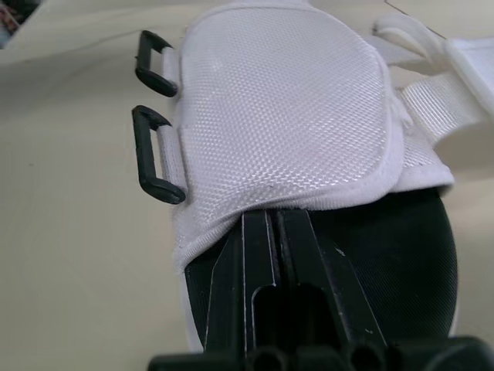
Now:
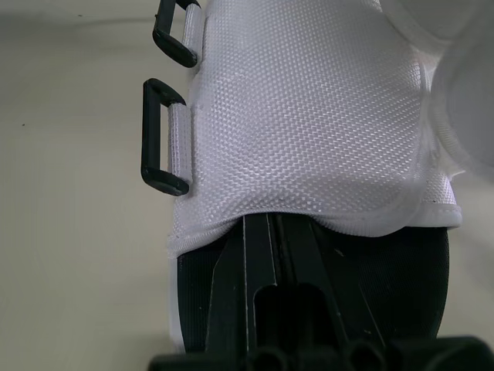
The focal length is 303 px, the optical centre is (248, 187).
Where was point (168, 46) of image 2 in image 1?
[150, 80]
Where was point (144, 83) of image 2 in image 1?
[133, 110]
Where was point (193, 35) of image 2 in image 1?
[170, 70]
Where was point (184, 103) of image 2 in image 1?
[171, 125]
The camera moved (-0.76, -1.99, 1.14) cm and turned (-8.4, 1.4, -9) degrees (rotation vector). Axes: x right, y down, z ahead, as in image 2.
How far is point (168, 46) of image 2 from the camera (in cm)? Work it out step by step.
Same point in image 1: (150, 80)
Lens distortion: small
Without the rotation = (150, 80) rotated by (8.4, -1.4, 9) degrees = (158, 10)
Parallax in y = 10 - 46 = -36 px
Pixels from centre = 10 - 187 = -177 px
Depth = (focal length · move down - pixels from centre · move ahead) / parallax = (303 · (-1.99) - (-177) · 1.14) / (-36) = (-602.97 - (-201.78)) / (-36) = -401.19 / (-36) = 11.1 cm
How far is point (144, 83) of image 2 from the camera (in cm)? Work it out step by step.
Same point in image 1: (133, 110)
Lens distortion: small
Without the rotation = (133, 110) rotated by (8.4, -1.4, 9) degrees = (136, 40)
Parallax in y = 40 - 83 = -43 px
Pixels from centre = 40 - 187 = -147 px
Depth = (focal length · move down - pixels from centre · move ahead) / parallax = (303 · (-1.99) - (-147) · 1.14) / (-43) = (-602.97 - (-167.58)) / (-43) = -435.39 / (-43) = 10.1 cm
